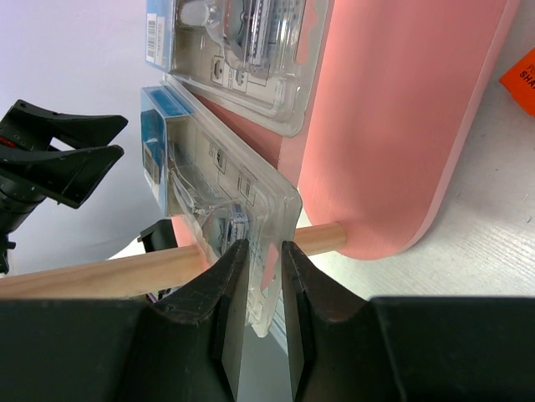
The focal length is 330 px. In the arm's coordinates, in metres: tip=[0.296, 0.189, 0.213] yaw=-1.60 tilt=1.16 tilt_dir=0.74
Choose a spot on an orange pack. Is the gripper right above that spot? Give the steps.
Orange pack: at (519, 79)
Spot straight below the gripper: (483, 203)
Error right in the image ~ 0.023 m
Error up in the image ~ 0.088 m
Image right, in the arm's axes = (cos(yaw), sin(yaw)) = (cos(-1.60), sin(-1.60)) = (-0.029, -1.000)
Image up, in the arm's axes = (-sin(yaw), cos(yaw)) = (1.000, -0.029)
Move = error right * image right + error up * image up = 0.023 * (-0.029, -1.000) + 0.088 * (1.000, -0.029) = (0.087, -0.026) m
Goal = tip + move = (0.296, 0.189) + (0.087, -0.026) = (0.383, 0.163) m
Length of the move = sqrt(0.087**2 + (-0.026)**2) = 0.091 m
Lined up (within 0.02 m)? 0.091 >= 0.02, so no
